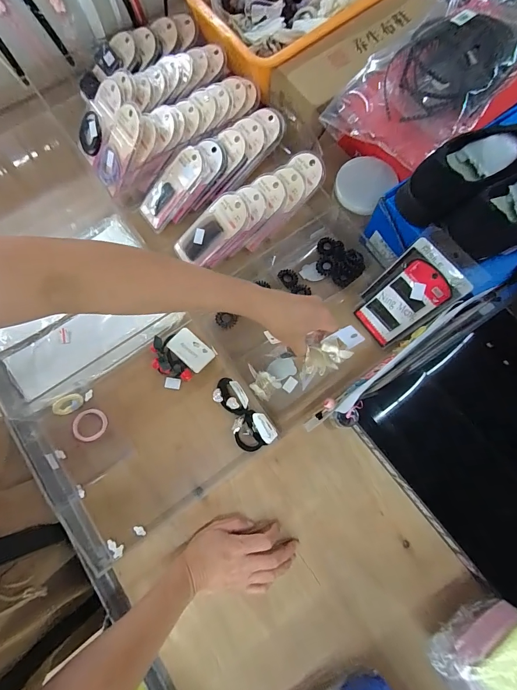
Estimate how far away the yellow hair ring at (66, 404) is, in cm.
50.5
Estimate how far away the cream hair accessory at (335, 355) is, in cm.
43.8
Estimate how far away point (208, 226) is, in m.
0.54
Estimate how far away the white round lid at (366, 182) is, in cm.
53.2
